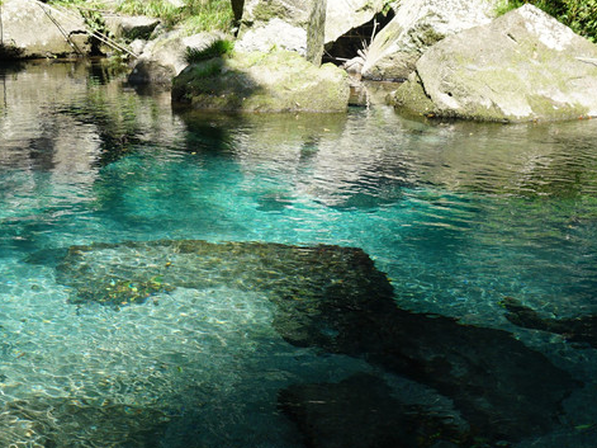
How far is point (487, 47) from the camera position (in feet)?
42.9

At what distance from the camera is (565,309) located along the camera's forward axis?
5.22 m

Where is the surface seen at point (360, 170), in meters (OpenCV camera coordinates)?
(0.75, -0.65, 9.00)

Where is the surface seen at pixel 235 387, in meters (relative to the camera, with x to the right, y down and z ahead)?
(-0.37, 0.95, 3.96)

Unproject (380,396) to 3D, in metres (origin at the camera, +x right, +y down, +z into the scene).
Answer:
(0.45, 0.96, 3.90)

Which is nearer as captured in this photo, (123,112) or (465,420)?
(465,420)

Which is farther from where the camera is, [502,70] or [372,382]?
[502,70]

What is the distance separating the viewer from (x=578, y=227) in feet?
22.8

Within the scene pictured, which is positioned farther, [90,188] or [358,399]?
[90,188]

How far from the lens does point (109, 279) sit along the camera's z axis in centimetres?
531

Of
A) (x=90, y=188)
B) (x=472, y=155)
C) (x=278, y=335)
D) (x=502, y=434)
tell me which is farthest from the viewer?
(x=472, y=155)

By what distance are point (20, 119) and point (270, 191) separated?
5.58 meters

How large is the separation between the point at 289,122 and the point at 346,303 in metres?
7.48

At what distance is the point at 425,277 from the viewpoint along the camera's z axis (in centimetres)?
573

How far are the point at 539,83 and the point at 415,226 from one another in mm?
7132

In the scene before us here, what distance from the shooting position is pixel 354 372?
417 cm

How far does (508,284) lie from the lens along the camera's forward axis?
5.61 meters

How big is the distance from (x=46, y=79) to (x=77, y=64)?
3.15 m

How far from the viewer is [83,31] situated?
776 inches

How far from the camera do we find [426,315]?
5.00m

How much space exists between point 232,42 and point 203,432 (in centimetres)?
1294

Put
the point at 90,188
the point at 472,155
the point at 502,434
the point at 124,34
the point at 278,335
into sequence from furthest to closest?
the point at 124,34, the point at 472,155, the point at 90,188, the point at 278,335, the point at 502,434

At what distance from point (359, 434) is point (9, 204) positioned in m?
4.98
